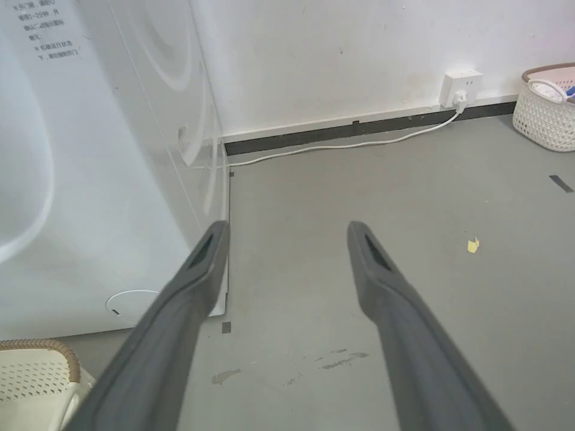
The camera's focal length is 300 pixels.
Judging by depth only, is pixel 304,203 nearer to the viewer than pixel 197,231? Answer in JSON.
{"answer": false}
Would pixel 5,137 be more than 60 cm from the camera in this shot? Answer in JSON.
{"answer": false}
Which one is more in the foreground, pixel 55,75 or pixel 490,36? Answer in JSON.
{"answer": "pixel 55,75"}
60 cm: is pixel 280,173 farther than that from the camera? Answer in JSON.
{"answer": true}
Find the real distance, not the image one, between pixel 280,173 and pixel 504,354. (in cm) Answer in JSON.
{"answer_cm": 61.1}
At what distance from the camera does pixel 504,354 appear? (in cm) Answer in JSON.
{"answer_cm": 45.2}
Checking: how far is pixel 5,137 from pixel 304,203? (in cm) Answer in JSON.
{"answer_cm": 55.7}
